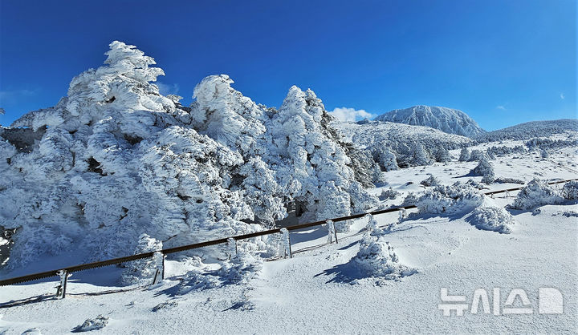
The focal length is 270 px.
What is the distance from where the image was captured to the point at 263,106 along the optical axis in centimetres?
1504

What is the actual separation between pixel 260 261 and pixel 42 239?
9313mm

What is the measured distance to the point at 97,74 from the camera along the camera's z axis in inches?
497

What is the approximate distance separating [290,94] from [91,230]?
10.8 metres

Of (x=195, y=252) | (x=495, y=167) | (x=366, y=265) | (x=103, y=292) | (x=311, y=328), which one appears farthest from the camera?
(x=495, y=167)

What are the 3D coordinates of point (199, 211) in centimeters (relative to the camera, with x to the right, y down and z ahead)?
(-320, 156, 982)

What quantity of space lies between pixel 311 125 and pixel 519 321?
11671mm

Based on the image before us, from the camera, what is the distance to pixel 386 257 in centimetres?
504

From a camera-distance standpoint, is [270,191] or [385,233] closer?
[385,233]

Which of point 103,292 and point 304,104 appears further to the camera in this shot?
point 304,104

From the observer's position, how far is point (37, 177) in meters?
11.0

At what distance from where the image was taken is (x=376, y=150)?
189ft

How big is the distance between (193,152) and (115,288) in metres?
5.03

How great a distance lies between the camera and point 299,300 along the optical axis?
4598 millimetres

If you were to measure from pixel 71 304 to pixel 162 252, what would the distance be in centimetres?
203

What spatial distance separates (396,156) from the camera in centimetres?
6091

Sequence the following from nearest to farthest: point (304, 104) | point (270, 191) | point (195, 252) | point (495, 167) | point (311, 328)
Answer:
point (311, 328) < point (195, 252) < point (270, 191) < point (304, 104) < point (495, 167)

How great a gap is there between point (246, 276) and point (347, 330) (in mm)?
2708

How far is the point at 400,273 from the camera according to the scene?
4820 mm

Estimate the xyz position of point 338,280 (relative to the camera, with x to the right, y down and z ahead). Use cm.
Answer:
(90, 208, 504)

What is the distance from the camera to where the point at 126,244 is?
9375mm

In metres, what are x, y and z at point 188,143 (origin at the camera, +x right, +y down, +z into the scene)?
(-3.82, -0.90, 10.42)

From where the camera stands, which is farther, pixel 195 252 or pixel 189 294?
pixel 195 252
